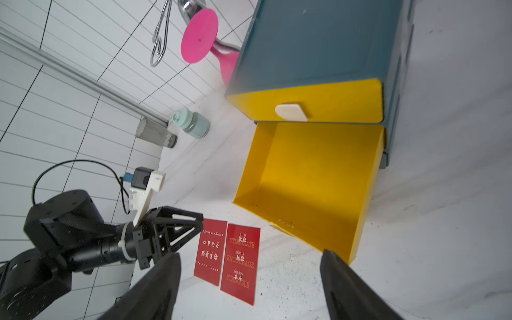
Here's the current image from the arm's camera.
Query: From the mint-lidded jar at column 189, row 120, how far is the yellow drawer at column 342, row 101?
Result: Around 20 in, point to point.
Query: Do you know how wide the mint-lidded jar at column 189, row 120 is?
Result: My estimate is 3 in.
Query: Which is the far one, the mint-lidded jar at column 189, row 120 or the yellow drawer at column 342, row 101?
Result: The mint-lidded jar, by depth.
